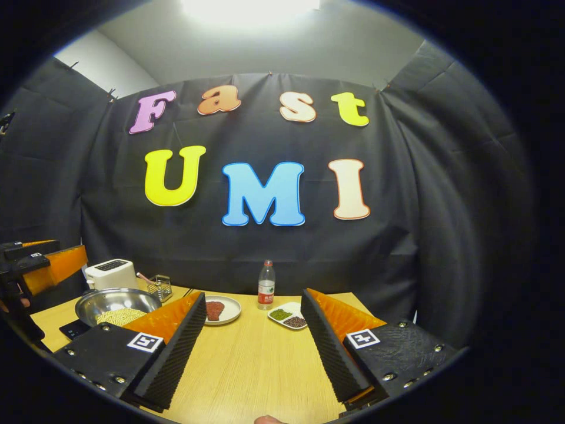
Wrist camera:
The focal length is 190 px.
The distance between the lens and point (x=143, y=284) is 63.4 cm.
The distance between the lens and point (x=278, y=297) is 72.6 cm.
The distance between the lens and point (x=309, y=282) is 76.3 cm.
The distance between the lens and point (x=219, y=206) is 76.5 cm.
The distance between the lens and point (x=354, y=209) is 78.0 cm.
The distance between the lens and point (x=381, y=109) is 80.1 cm.
